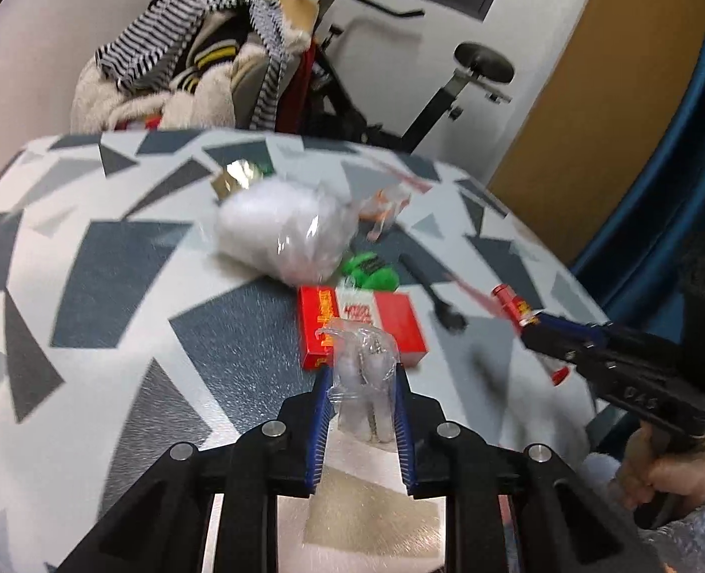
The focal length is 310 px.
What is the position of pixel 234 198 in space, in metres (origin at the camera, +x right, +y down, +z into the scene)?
(-0.090, -0.067, 0.215)

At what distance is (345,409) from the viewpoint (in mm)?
126

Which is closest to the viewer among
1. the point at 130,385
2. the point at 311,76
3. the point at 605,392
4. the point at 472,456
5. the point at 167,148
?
the point at 472,456

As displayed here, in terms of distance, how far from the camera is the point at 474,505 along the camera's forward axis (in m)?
0.046

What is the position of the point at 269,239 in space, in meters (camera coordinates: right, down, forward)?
(-0.057, -0.032, 0.204)

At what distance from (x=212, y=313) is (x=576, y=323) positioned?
262mm

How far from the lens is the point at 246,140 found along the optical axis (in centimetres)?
42.2

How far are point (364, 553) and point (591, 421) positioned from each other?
0.904 ft

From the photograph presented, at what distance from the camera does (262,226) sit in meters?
0.203

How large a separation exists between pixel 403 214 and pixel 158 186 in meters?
0.304

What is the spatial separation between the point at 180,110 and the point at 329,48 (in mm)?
930

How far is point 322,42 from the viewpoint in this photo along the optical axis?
84.5 cm

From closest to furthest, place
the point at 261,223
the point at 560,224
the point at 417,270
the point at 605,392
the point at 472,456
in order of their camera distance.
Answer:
the point at 472,456, the point at 605,392, the point at 261,223, the point at 417,270, the point at 560,224

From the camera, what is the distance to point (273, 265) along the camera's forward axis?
218 mm

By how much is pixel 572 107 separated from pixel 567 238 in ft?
1.049

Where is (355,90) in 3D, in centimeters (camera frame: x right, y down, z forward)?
(1.1, -85.0, 114.0)

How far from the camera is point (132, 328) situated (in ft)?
0.566

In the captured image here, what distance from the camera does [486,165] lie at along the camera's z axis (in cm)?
110.5

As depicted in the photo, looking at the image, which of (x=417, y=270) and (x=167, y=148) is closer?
(x=417, y=270)

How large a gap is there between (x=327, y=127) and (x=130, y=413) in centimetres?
109.7

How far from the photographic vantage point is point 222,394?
0.550 feet

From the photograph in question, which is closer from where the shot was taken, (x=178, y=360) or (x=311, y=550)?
(x=311, y=550)

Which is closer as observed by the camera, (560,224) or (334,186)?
(334,186)
